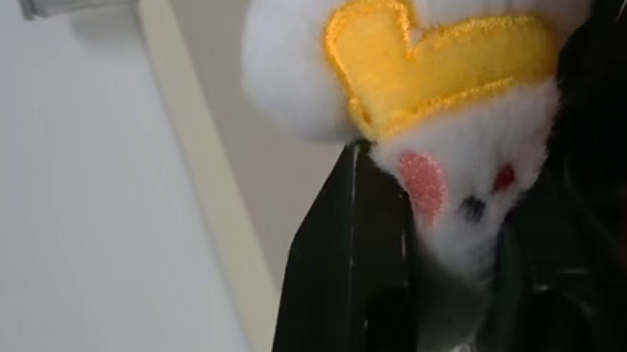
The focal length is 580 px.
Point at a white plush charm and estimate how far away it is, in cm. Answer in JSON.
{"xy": [410, 15], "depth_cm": 6.9}
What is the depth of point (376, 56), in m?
0.071
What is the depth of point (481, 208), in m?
0.069
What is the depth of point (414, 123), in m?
0.069
